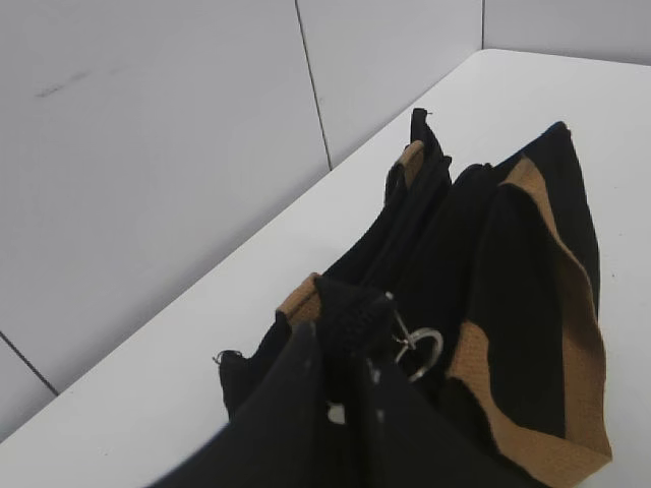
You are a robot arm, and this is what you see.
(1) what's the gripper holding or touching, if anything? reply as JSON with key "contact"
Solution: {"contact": "crumpled black and tan fabric item"}
(2) From the camera, how far is the spot at (123, 244)? (in mm) A rough figure will do. Don't use digits.
Solution: Four hundred fifty-five millimetres
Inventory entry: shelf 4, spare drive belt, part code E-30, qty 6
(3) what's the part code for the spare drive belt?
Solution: The part code for the spare drive belt is E-30.
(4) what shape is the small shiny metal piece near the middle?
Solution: It's a curved, ring-like loop.
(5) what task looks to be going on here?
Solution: It looks like the gripper is grasping or handling a crumpled fabric item on a white surface.
